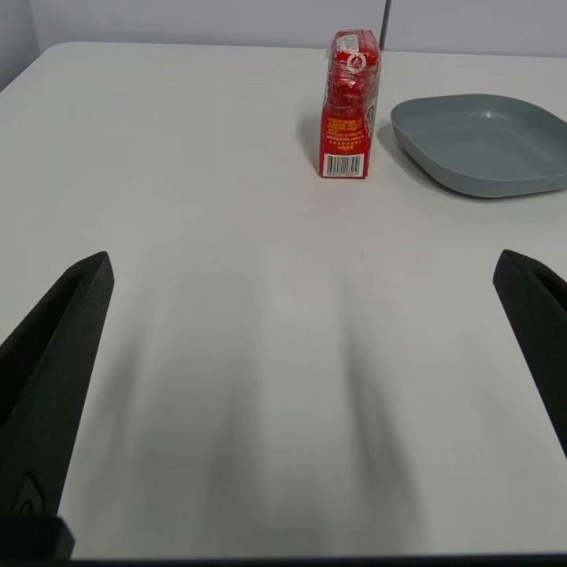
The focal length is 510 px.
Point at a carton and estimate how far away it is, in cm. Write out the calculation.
Position in the image: (348, 101)
Opposite edges: (340, 178), (358, 29)
Apparent size = sqrt((358 - 340)^2 + (178 - 29)^2) = 150 px
Actual size ≈ 9.4 cm
Depth = focal length * actual size / apparent size = 510 * 9.4 / 150 = 32.0 cm
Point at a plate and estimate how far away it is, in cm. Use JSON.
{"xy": [492, 141], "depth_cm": 40.6}
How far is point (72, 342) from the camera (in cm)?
9.4
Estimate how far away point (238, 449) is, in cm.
20.1
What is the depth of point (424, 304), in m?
0.27
